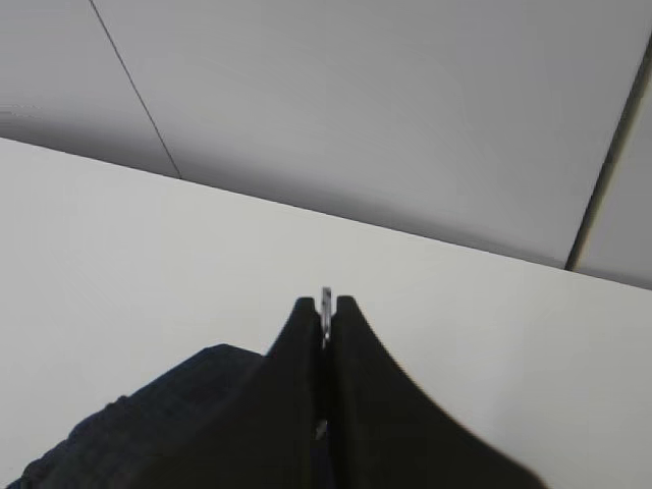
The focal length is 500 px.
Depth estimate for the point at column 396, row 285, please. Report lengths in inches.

16 in

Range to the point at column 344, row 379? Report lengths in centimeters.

8 cm

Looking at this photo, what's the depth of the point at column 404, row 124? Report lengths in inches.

15 in

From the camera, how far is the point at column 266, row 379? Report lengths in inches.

3 in

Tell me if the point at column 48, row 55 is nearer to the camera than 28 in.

yes

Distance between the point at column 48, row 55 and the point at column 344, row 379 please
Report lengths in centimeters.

55 cm

